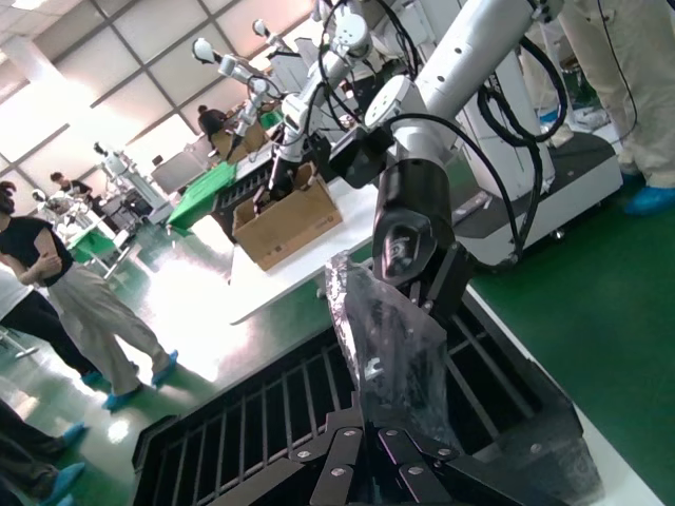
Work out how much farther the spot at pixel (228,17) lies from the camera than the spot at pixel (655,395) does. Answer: 17.9 ft
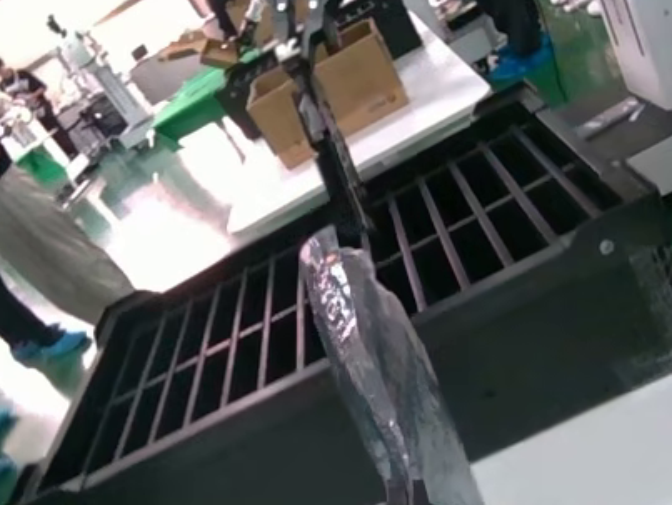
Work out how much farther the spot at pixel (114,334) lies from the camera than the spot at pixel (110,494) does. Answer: 0.8 ft
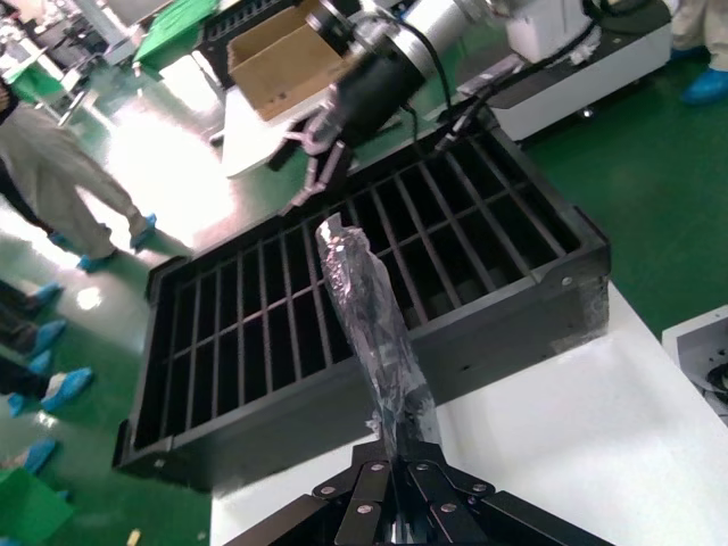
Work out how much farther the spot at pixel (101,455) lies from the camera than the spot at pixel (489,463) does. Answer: 4.2 ft
